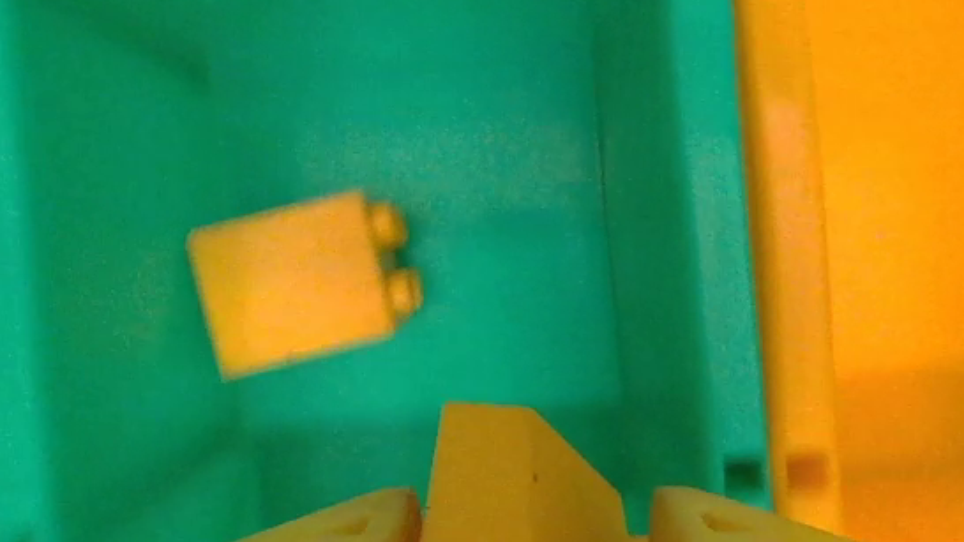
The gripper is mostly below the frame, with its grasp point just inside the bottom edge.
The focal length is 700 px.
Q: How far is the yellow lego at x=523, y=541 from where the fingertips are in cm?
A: 2.0 centimeters
